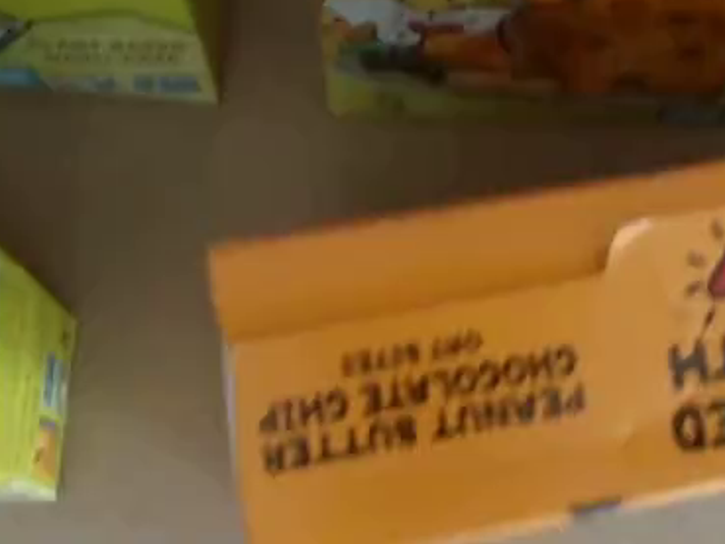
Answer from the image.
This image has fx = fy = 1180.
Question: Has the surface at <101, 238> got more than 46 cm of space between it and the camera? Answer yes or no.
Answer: no

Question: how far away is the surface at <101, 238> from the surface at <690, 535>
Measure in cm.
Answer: 18.0

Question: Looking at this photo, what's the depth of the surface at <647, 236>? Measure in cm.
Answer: 17.6

